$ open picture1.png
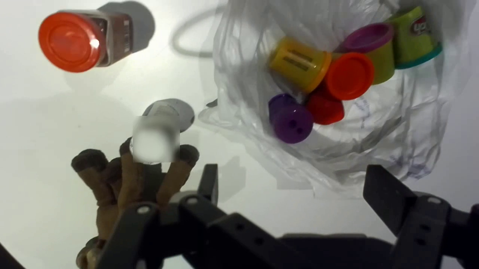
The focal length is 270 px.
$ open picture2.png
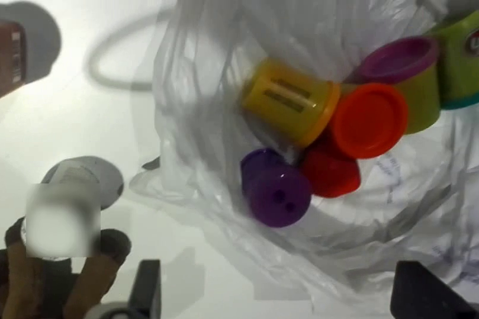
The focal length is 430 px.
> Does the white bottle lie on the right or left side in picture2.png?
left
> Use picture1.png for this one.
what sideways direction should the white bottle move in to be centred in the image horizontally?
right
